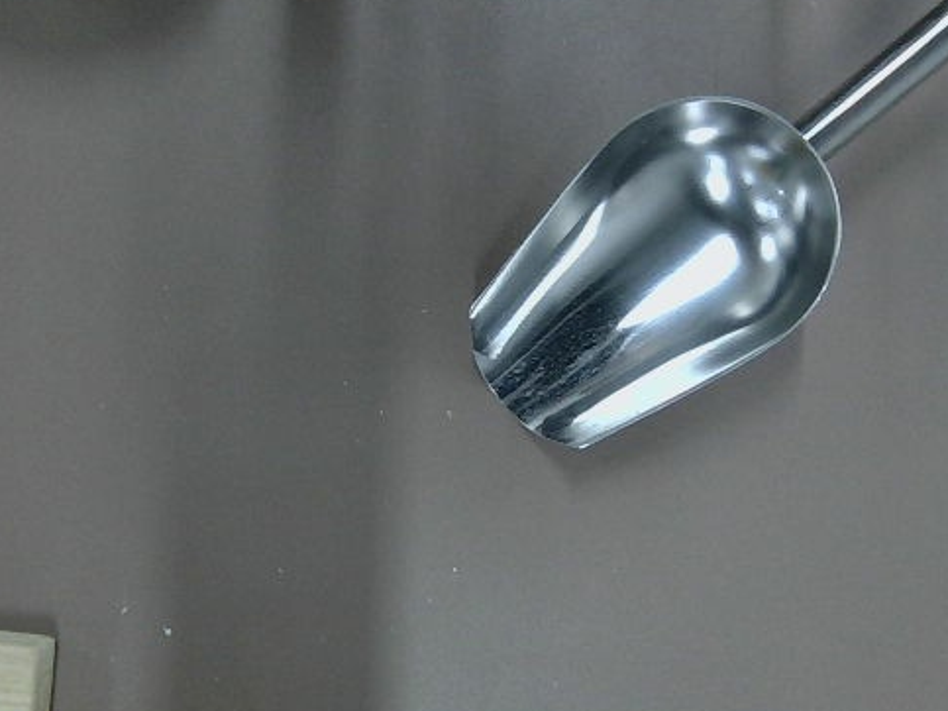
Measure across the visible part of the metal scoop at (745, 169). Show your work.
Actual size ≈ 8.1 cm
Opposite edges: (679, 103), (834, 258)
Size in the image = √((834 − 679)² + (258 − 103)²) = 219 px
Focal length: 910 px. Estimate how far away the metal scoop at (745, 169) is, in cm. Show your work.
Depth = focal length × actual size ÷ size in the image = 910 × 8.1 ÷ 219 = 33.7 cm
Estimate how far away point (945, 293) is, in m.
0.37
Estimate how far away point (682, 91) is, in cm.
37.4
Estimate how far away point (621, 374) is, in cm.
35.0
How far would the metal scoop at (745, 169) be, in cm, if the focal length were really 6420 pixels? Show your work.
Depth = focal length × actual size ÷ size in the image = 6420 × 8.1 ÷ 219 = 237.5 cm
